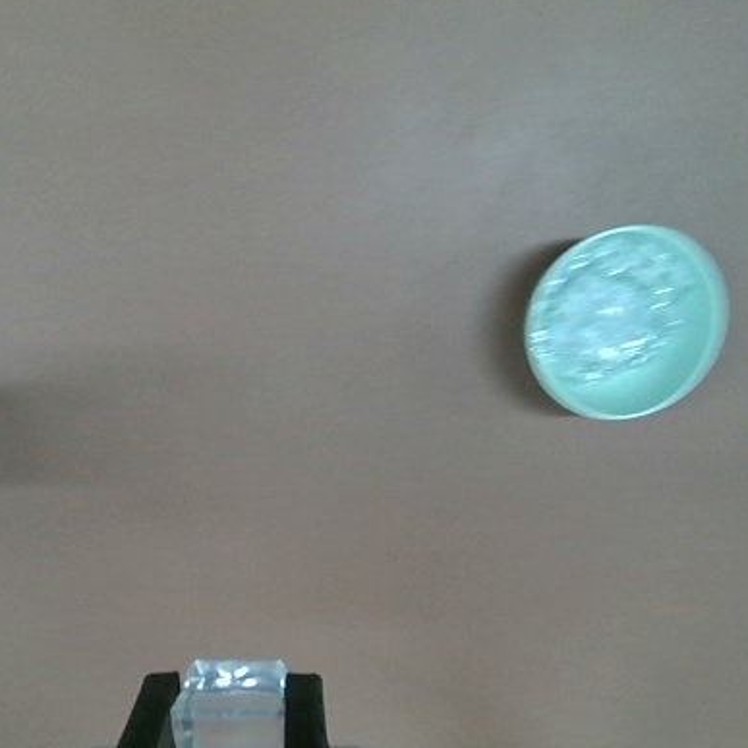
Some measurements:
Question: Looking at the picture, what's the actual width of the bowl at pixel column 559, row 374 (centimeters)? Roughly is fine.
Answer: It measures about 14 centimeters.

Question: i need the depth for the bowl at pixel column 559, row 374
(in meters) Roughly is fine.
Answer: 0.55 meters, roughly.

